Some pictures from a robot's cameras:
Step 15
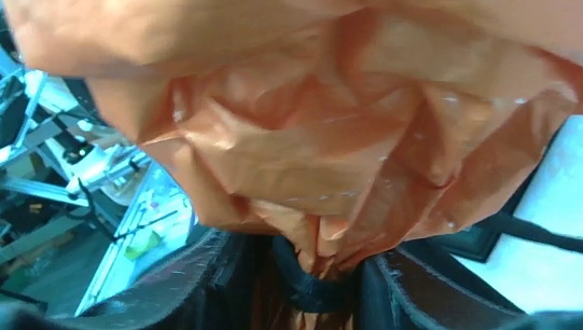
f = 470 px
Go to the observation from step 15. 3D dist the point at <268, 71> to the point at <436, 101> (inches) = 1
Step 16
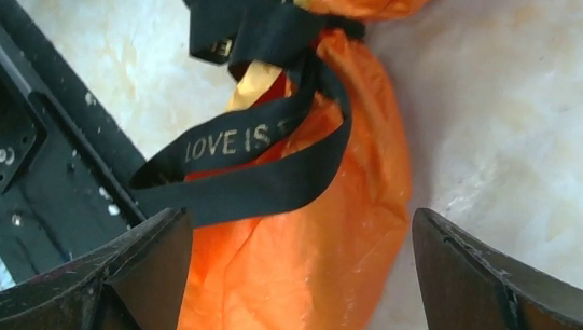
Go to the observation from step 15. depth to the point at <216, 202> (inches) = 4
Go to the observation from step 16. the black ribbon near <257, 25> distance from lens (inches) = 8
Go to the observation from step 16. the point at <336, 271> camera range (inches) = 8
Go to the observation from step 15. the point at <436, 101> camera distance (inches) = 3
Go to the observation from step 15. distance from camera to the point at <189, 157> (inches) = 3
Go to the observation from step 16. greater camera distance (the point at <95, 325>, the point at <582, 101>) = point at <582, 101>
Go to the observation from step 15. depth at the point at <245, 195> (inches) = 3
